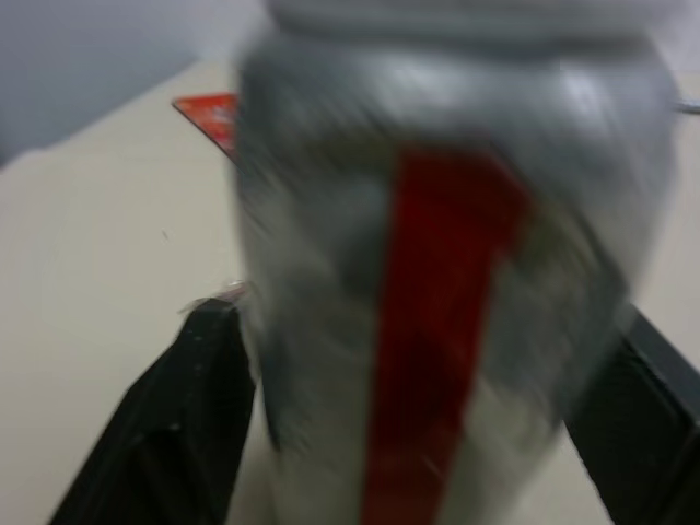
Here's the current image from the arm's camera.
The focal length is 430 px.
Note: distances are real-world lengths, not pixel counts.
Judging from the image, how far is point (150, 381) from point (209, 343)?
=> 10 millimeters
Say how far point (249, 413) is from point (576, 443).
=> 59 millimeters
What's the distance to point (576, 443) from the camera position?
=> 76 millimeters
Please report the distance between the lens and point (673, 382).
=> 61 millimeters
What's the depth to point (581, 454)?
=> 75 millimeters
